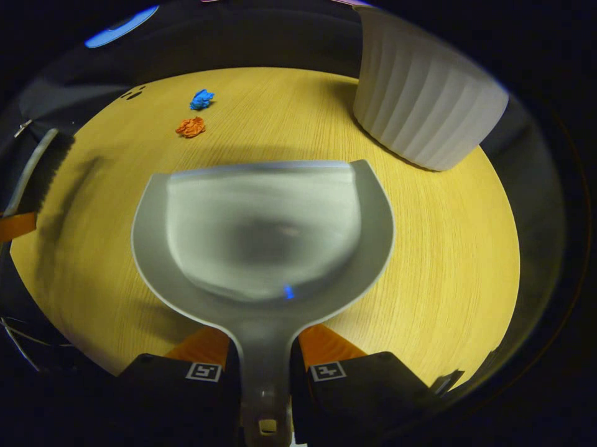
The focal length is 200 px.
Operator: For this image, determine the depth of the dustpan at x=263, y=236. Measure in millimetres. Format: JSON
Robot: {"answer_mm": 152}
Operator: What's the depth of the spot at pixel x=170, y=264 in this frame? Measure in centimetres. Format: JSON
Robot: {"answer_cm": 13.0}
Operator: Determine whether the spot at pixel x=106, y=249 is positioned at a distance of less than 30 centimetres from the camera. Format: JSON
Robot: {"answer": true}
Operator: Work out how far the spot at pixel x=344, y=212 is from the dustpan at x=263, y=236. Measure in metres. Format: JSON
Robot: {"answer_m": 0.071}
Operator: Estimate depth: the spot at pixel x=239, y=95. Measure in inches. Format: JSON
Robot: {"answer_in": 9.8}
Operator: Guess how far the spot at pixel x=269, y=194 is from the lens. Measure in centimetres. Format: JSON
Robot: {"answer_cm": 16.5}
